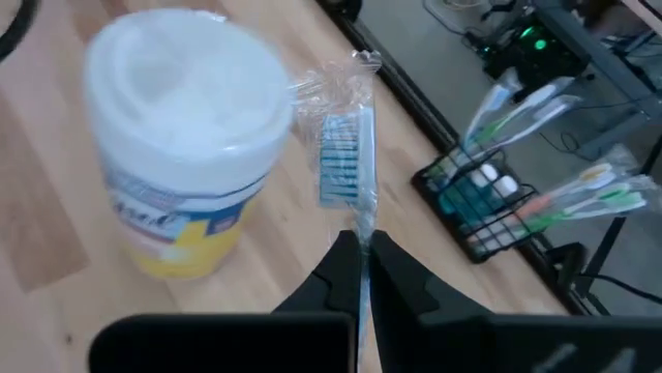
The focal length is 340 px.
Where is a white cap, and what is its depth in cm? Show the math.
Pixel: (486, 174)
Edge pixels: (473, 182), (495, 168)
Apparent span = √((495 − 473)² + (182 − 168)²) = 26 px
True span ≈ 3.1 cm
Distance = focal length × true span ÷ apparent span = 340 × 3.1 ÷ 26 = 40.5 cm
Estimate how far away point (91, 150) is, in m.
0.339
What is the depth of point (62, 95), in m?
0.353
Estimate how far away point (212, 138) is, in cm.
15.8
